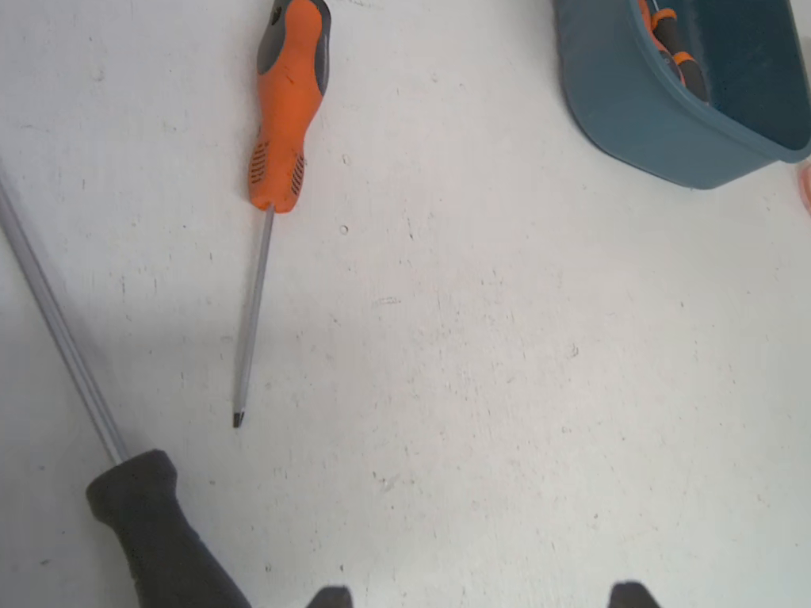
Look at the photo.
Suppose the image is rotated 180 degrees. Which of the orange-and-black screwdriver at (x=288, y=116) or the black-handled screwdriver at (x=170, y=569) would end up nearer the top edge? the black-handled screwdriver
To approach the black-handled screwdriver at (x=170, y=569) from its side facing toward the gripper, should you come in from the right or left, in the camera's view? right
